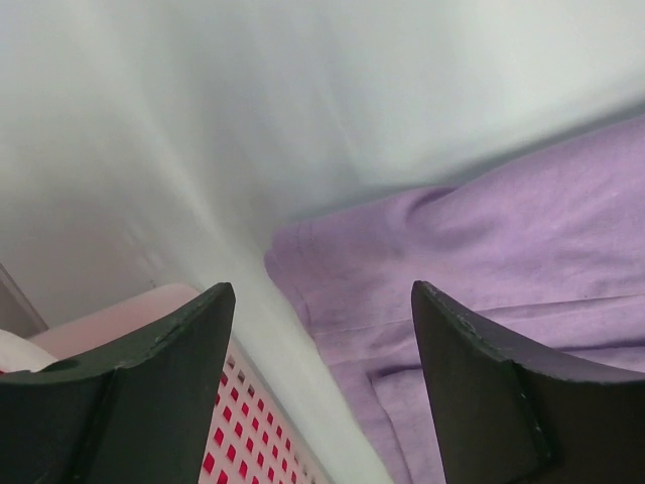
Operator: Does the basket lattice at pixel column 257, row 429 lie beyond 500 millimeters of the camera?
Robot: no
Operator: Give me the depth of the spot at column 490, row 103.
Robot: 14.8 centimeters
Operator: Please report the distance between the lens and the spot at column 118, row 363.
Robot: 7.5 centimeters
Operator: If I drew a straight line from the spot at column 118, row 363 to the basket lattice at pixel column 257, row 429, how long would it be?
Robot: 14.5 centimeters
